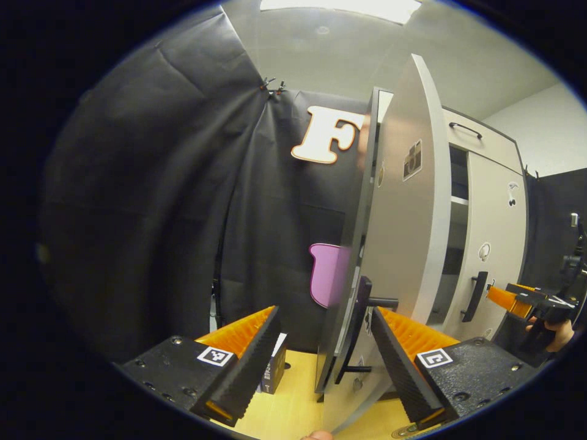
[request] What's the z-distance of the spot at pixel (x=343, y=172) from the camera (cm)?
[reply] About 65.3 cm
[request] What's the z-distance of the spot at pixel (x=280, y=294) from the camera (cm)?
[reply] About 66.0 cm
[request] What's the z-distance of the spot at pixel (x=472, y=228) from the camera (cm)?
[reply] About 31.4 cm
[request] What's the z-distance of the spot at pixel (x=466, y=139) from the camera (cm)?
[reply] About 31.8 cm
[request] What's the z-distance of the spot at pixel (x=369, y=141) from the camera (cm)?
[reply] About 33.9 cm
[request] What's the z-distance of the spot at pixel (x=169, y=226) from the camera (cm)?
[reply] About 40.3 cm
